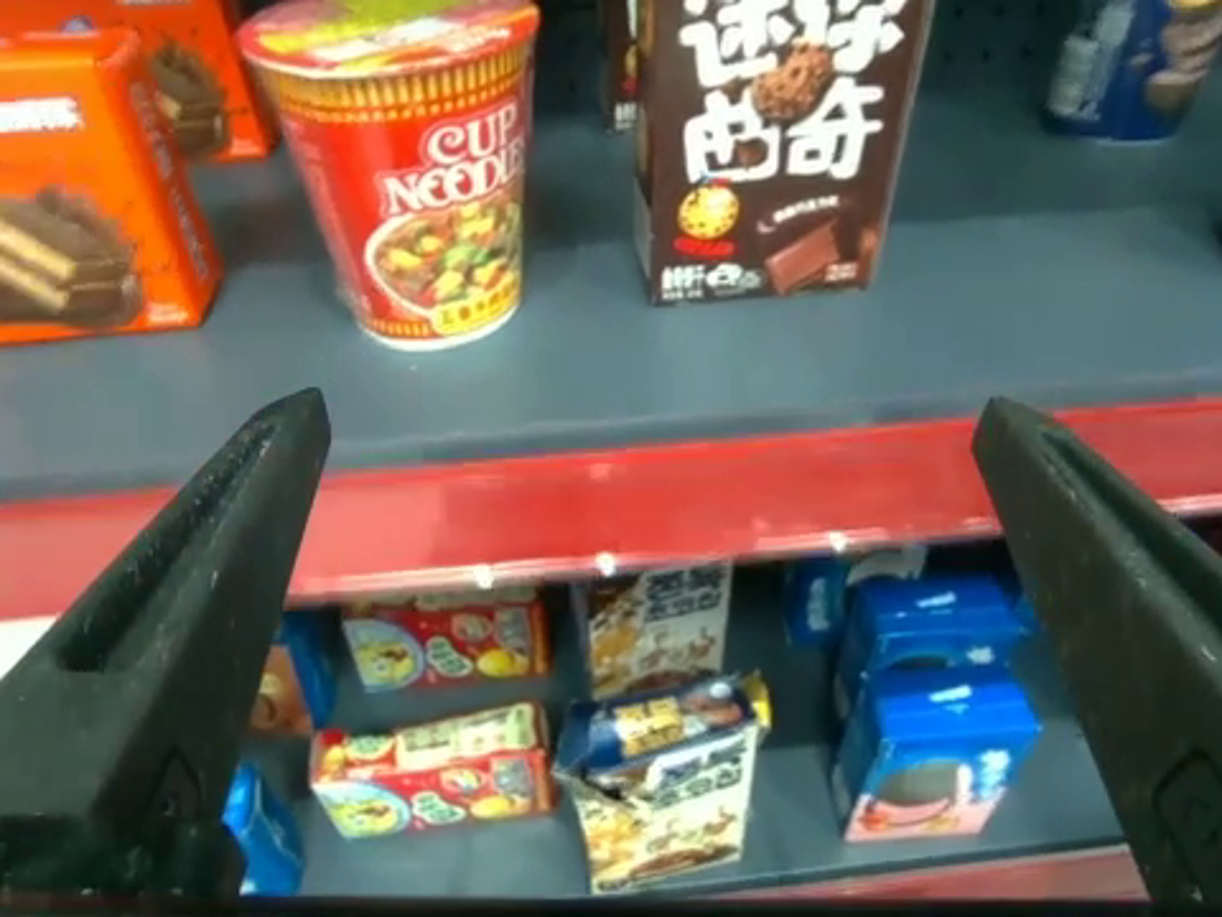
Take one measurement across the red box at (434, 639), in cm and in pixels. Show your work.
Actual span ≈ 15.4 cm
Edge pixels: (348, 647), (546, 629)
Span in pixels = √((546 − 348)² + (647 − 629)²) = 199 px
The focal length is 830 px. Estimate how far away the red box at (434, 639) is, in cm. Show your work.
Depth = focal length × actual span / span in pixels = 830 × 15.4 / 199 = 64.2 cm
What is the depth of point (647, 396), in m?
0.28
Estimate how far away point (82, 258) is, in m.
0.29
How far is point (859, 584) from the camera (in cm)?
60.0
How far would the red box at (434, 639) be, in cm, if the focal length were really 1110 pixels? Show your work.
Depth = focal length × actual span / span in pixels = 1110 × 15.4 / 199 = 85.9 cm
